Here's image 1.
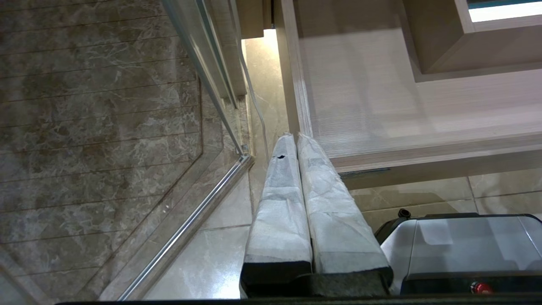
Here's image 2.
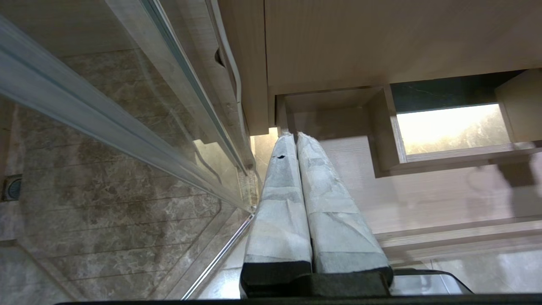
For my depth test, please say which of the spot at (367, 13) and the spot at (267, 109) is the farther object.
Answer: The spot at (267, 109)
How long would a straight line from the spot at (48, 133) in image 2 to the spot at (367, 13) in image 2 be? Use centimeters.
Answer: 114 centimeters
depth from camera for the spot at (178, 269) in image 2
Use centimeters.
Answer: 86 centimeters
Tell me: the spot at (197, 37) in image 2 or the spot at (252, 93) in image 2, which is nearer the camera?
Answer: The spot at (197, 37) in image 2
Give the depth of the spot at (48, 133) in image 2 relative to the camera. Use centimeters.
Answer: 100 centimeters
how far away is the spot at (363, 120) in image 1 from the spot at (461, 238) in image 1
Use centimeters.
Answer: 25 centimeters
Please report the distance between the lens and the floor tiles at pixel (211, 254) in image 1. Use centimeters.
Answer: 65 centimeters
